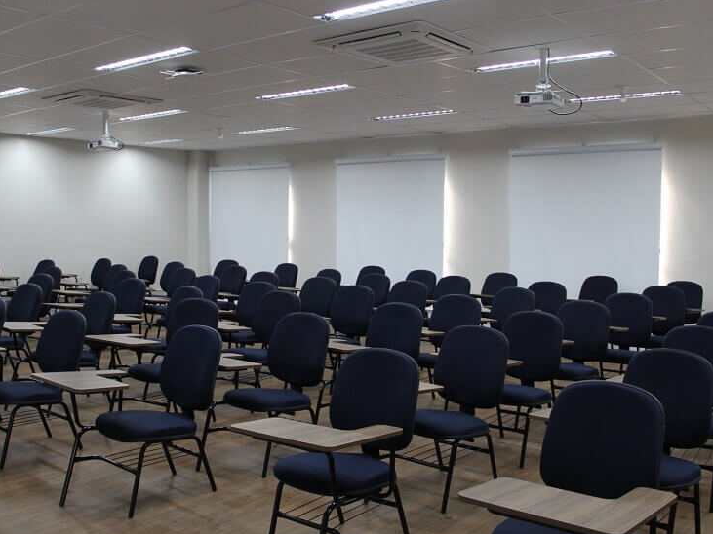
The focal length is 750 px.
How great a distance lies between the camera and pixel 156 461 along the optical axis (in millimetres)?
5434

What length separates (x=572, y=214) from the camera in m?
11.2

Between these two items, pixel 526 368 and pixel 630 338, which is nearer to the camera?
pixel 526 368

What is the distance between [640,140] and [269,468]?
772 cm

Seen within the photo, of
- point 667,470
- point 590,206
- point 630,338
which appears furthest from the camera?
point 590,206

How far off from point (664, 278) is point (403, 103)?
446 cm

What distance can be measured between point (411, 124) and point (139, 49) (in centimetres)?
533

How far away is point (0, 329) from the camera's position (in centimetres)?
625

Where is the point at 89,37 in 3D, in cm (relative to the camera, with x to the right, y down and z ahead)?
(-223, -192, 632)

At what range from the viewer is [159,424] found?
450cm

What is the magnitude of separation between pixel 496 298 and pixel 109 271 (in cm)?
687

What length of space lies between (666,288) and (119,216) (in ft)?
34.7

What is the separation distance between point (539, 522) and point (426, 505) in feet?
7.37

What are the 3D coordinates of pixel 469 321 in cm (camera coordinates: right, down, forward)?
(108, 52, 717)

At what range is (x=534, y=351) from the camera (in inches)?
230

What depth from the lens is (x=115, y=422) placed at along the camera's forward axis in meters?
4.51

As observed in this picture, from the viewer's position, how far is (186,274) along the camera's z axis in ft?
36.6

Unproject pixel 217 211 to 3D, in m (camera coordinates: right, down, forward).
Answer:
(-2.97, -1.17, 16.05)

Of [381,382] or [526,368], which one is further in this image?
[526,368]

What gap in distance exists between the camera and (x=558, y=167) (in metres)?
11.3

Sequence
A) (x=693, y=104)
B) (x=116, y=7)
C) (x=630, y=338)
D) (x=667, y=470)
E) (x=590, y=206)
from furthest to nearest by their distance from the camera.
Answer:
(x=590, y=206), (x=693, y=104), (x=630, y=338), (x=116, y=7), (x=667, y=470)

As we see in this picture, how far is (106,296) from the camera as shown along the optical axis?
7.05 meters
